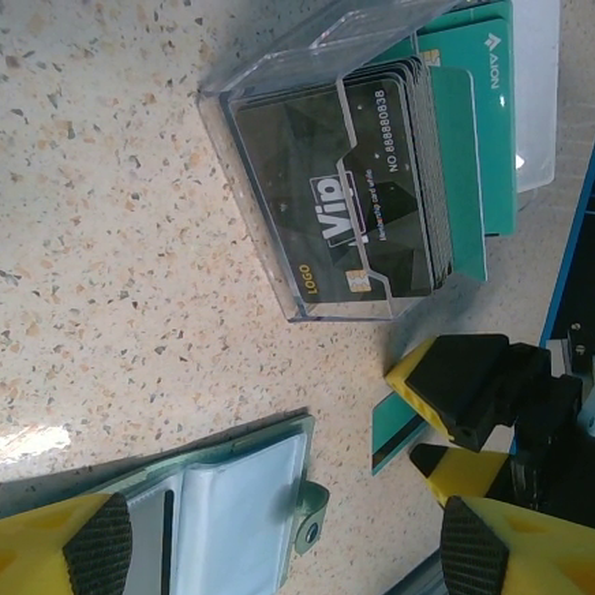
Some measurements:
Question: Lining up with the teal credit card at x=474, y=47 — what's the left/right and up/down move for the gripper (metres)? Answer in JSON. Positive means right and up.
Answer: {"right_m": 0.064, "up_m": 0.076}

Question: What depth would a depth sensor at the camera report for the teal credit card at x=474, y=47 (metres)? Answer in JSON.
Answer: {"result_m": 0.181}

